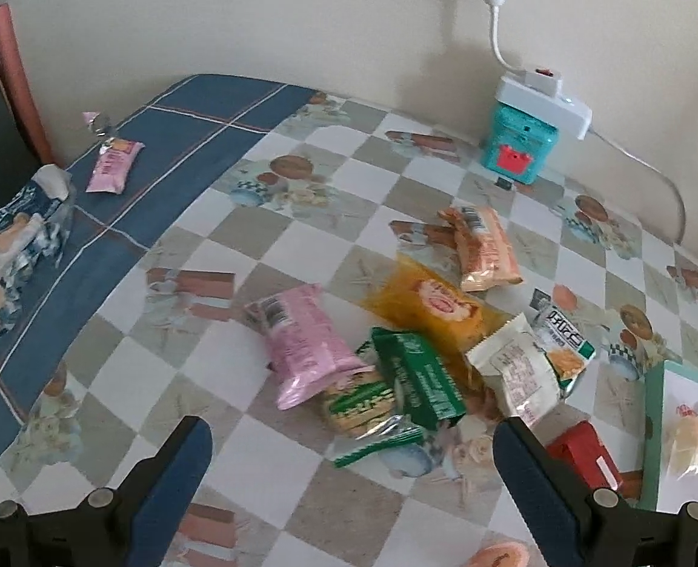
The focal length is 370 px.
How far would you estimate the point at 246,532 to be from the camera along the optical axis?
20.0cm

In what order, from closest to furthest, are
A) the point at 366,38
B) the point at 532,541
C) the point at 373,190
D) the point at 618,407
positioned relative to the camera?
the point at 532,541 → the point at 618,407 → the point at 373,190 → the point at 366,38

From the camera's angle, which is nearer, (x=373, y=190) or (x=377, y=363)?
(x=377, y=363)

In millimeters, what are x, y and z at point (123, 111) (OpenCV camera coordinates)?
(-571, -456, 755)

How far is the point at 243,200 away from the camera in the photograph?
37.5cm

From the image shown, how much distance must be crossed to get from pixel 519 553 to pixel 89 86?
123.0cm

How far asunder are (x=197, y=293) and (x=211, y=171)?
0.570ft

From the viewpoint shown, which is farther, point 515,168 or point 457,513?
point 515,168

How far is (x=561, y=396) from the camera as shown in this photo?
0.250 meters

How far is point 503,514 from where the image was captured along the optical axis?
0.213 metres

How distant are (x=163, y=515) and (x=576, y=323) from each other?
359 millimetres

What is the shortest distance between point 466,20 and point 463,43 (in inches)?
1.29

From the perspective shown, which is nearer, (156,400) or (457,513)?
(457,513)

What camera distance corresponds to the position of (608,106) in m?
0.341

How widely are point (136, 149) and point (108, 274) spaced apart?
0.668 ft

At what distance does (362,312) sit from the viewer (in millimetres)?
305

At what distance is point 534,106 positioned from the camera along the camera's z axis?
0.351m

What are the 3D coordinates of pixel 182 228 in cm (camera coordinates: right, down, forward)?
(-16.9, -5.9, 35.1)

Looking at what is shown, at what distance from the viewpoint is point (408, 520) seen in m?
0.212

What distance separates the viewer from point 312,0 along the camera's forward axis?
1.366 ft

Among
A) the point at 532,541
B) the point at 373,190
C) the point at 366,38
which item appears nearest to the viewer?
the point at 532,541

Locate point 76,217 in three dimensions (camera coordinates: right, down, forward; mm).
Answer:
(-330, -89, 359)

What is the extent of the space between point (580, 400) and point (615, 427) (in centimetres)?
4.7
